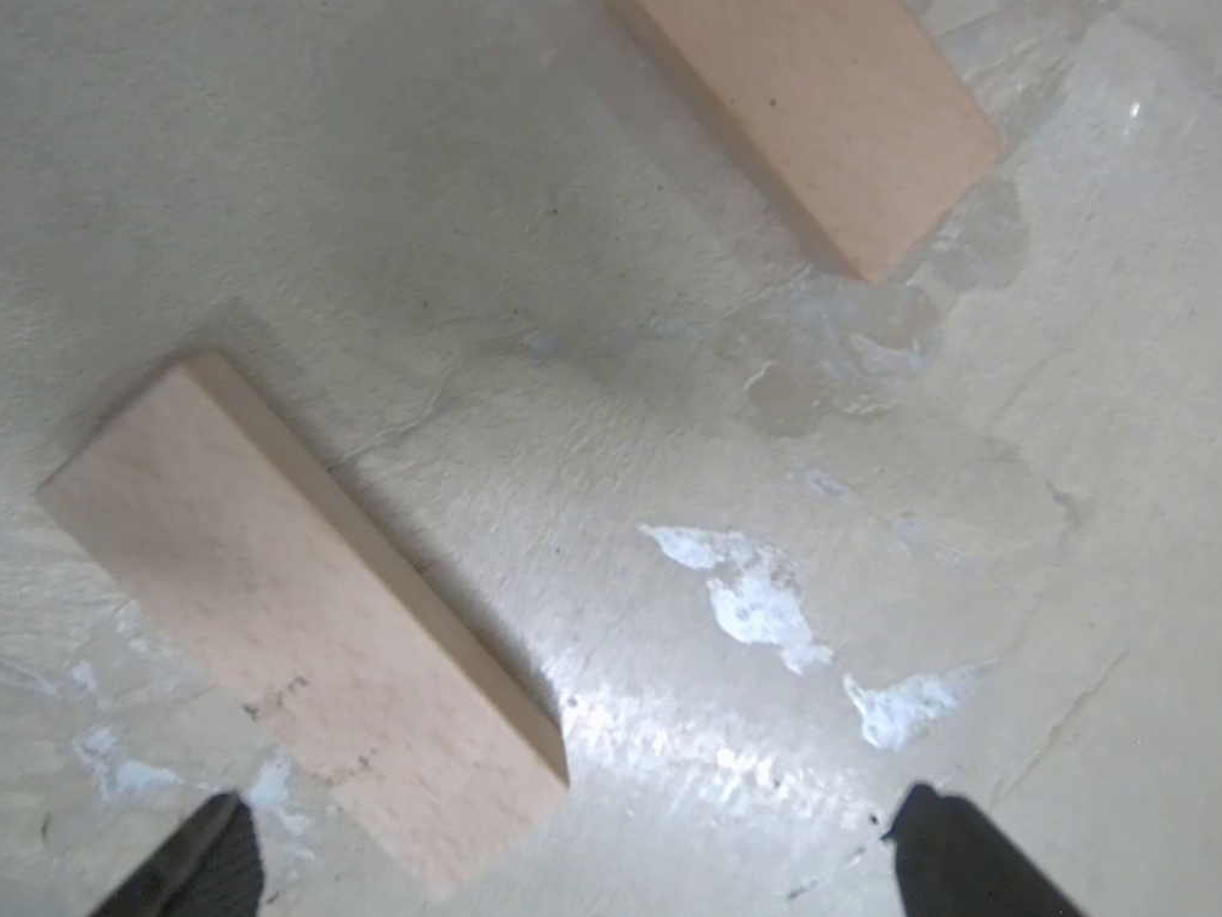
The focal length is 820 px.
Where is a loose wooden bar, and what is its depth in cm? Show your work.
Location: (300, 626)
Endpoints: (115, 415), (522, 838)
Size in pixels = √((522 − 115)² + (838 − 415)²) = 587 px
Physical size ≈ 8.9 cm
Distance = focal length × physical size / size in pixels = 820 × 8.9 / 587 = 12.4 cm
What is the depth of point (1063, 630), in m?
0.157
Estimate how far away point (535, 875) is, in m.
0.153
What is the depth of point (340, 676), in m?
0.128
